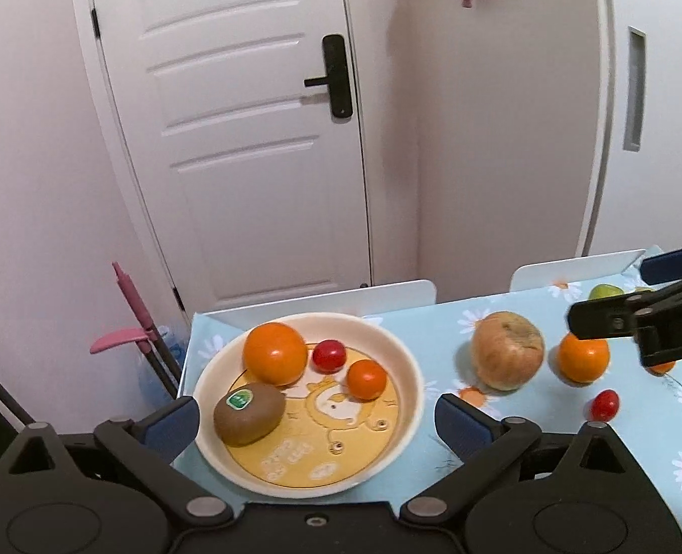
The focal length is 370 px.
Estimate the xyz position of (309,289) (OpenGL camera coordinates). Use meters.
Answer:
(-0.120, -0.047, -1.450)

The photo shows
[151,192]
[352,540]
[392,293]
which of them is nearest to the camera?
[352,540]

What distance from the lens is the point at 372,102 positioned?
109.8 centimetres

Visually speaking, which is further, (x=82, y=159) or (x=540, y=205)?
(x=82, y=159)

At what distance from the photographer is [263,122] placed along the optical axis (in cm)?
108.5

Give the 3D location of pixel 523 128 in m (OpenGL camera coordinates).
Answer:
(0.339, 0.281, -0.596)

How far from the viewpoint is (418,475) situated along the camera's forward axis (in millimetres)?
260

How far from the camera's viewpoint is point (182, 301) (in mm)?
1385

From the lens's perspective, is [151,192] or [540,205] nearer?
[540,205]

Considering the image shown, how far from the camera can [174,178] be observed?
1.128 metres

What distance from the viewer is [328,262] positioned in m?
1.397

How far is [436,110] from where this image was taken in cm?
97.8

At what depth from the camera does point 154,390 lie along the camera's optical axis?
89.3cm

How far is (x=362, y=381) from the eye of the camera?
1.012ft

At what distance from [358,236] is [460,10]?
863mm

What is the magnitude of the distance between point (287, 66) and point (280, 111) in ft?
0.485

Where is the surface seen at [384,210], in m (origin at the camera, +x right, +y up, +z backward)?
(0.154, 0.238, -1.313)

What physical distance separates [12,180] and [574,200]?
3.494 ft

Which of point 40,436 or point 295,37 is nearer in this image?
point 40,436

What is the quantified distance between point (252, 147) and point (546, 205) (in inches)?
34.85

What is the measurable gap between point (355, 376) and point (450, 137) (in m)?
0.821

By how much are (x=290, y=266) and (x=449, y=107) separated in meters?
0.801

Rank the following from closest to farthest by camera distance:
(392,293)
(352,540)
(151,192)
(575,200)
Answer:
(352,540)
(392,293)
(575,200)
(151,192)
